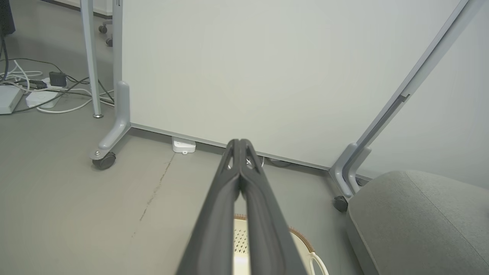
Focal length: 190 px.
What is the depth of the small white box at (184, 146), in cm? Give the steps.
True size ≈ 9.5 cm
Edge pixels: (172, 144), (195, 149)
Size in pixels = √((195 − 172)² + (149 − 144)²) = 24 px
Distance from the camera = focal length × true size ÷ size in pixels = 190 × 9.5 ÷ 24 = 75.2 cm
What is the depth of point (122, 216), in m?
0.514
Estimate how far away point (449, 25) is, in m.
0.561
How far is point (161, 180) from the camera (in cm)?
65.0
